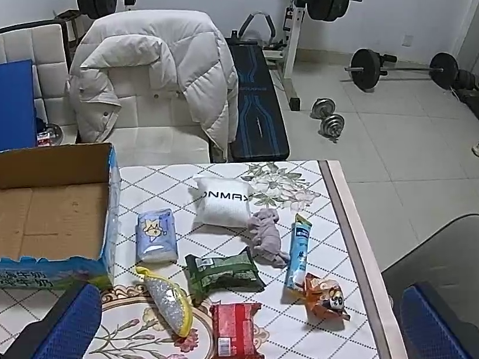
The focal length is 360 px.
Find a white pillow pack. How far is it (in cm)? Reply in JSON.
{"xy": [225, 198], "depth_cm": 65.0}
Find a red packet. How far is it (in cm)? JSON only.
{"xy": [232, 320], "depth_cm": 52.7}
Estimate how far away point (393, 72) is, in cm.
260.4
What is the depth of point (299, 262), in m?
0.61
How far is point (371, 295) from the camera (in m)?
0.60
